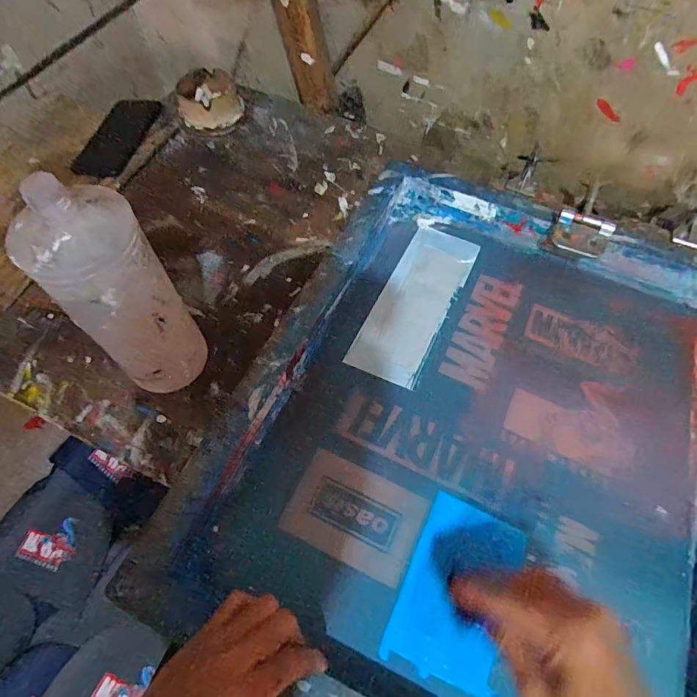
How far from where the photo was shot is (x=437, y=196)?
568mm

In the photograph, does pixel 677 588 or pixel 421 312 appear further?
pixel 421 312

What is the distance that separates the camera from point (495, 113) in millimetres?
618

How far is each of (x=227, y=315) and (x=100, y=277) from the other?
0.209m

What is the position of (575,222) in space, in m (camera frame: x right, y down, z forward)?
(0.258, -0.143, 0.508)

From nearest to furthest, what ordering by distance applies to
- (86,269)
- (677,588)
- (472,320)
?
(86,269)
(677,588)
(472,320)

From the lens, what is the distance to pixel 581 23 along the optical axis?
497 mm

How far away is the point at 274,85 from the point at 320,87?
14.0cm

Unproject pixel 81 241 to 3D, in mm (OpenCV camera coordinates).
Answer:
(-173, -69, 290)

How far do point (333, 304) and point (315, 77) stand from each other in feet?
1.289

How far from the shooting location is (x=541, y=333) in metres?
0.500

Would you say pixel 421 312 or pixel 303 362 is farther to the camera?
pixel 421 312

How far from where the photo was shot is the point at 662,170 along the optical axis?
1.876 feet

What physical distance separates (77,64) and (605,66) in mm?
761

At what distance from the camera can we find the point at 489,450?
434 mm

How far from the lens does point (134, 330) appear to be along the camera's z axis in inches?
14.34

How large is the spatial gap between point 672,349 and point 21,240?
0.620 meters

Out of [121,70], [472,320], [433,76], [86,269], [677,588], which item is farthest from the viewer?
[121,70]

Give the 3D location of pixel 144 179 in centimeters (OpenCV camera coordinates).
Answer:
(-27.6, -22.8, 60.4)

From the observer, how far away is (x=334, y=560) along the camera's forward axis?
0.378 meters

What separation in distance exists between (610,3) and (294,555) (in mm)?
632

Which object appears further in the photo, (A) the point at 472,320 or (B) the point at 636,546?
(A) the point at 472,320

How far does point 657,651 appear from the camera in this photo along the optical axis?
354 millimetres
